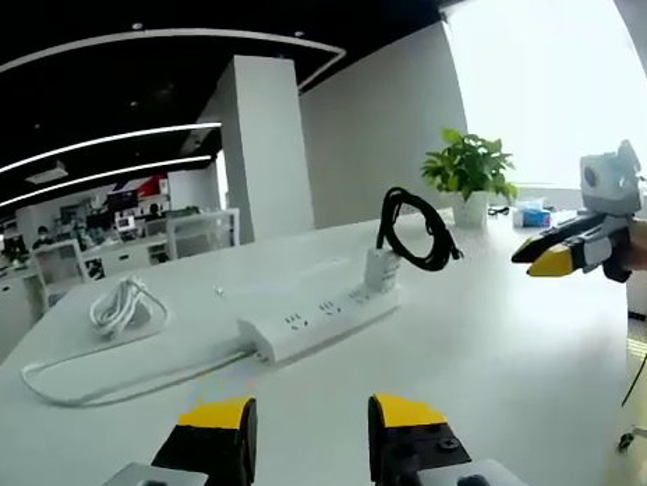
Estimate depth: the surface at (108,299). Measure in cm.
The depth is 39.3 centimeters.
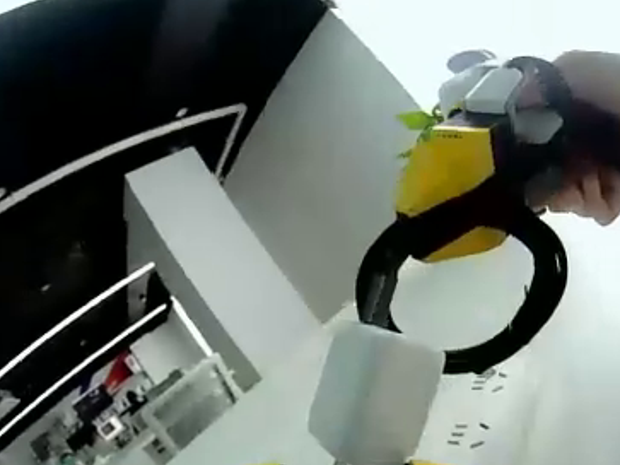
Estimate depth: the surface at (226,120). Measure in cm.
The depth is 321.4 centimeters.
